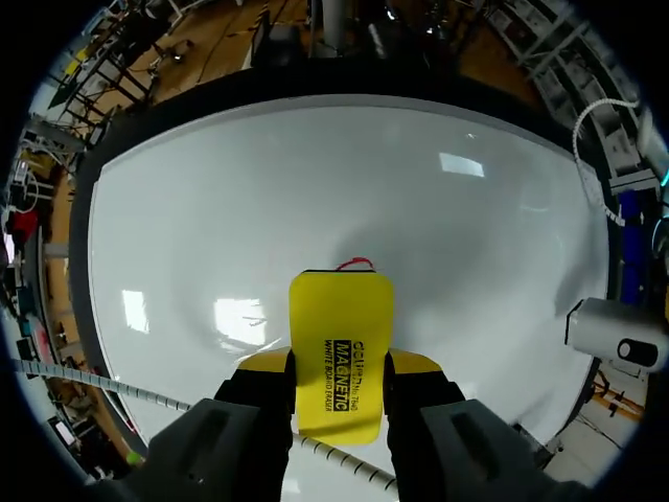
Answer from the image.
| the yellow eraser at pixel column 343, row 350 range from camera | 0.092 meters |
| the spot at column 320, row 275 range from camera | 0.095 meters |
| the spot at column 327, row 418 range from camera | 0.090 meters |
| the spot at column 282, row 320 range from camera | 0.163 meters |
| the spot at column 390, row 122 range from camera | 0.164 meters |
